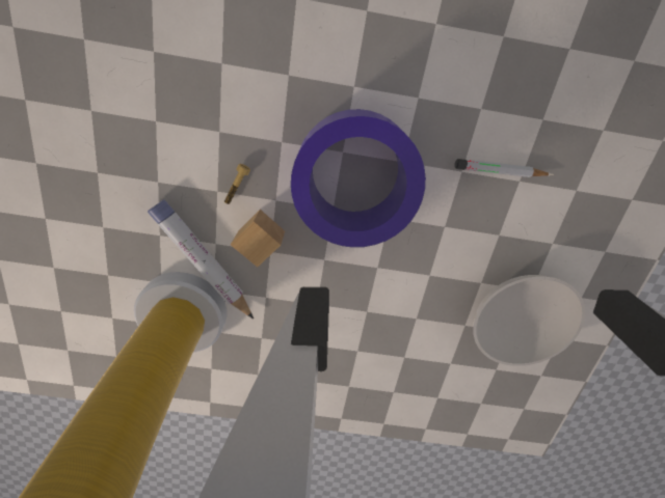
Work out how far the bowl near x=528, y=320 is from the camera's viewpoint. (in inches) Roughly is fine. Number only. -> 16
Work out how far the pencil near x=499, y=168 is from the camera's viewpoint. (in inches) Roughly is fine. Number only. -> 13
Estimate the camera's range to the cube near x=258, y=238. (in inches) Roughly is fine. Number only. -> 13
